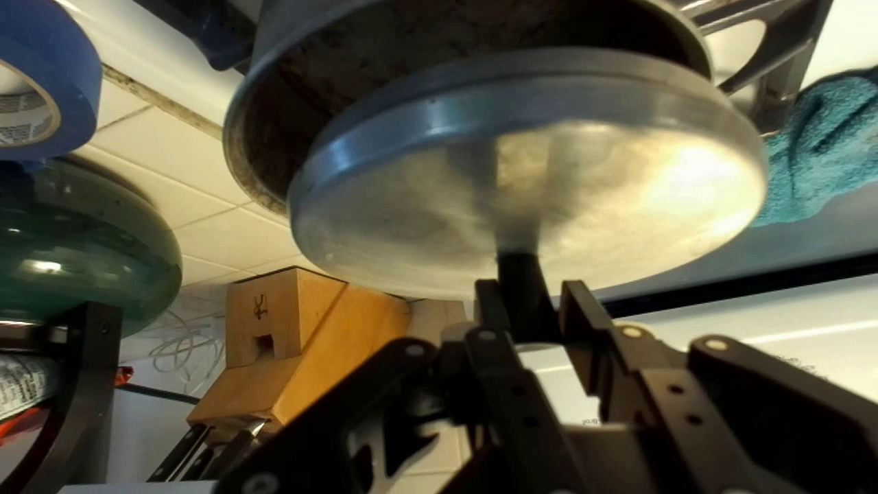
The length of the round metal lid located at <577, 156> is about 132 mm.
Relative to the camera, the round metal lid located at <577, 156> sits at a depth of 120 mm.
